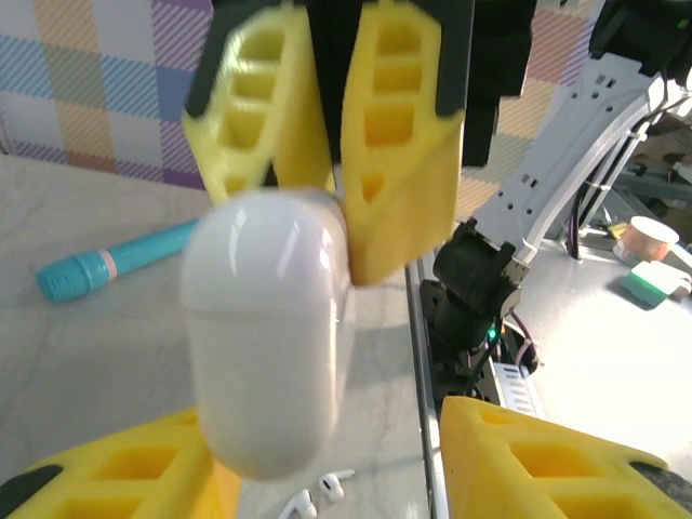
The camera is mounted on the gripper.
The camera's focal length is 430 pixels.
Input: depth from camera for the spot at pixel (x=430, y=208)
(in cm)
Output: 9.2 centimeters
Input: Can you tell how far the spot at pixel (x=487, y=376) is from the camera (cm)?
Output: 47.3 centimeters
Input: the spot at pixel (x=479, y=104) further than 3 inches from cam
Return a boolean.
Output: true
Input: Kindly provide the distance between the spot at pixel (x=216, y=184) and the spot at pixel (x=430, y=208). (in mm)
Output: 46 millimeters
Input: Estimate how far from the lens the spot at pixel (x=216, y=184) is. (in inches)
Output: 3.5 inches
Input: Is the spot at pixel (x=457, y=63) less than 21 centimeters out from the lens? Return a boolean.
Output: true
